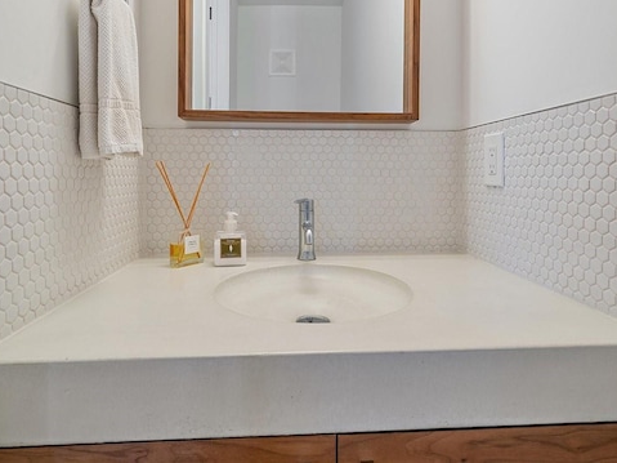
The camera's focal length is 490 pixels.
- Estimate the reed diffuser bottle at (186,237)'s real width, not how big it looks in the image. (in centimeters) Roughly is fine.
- 6 cm
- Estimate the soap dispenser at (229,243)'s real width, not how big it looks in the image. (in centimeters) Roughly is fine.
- 7 cm
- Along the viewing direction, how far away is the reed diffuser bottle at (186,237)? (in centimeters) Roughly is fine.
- 118 cm
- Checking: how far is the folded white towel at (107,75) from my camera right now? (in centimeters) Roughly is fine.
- 93 cm
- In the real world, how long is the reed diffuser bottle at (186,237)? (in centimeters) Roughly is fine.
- 25 cm
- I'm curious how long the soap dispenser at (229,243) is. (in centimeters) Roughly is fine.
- 13 cm
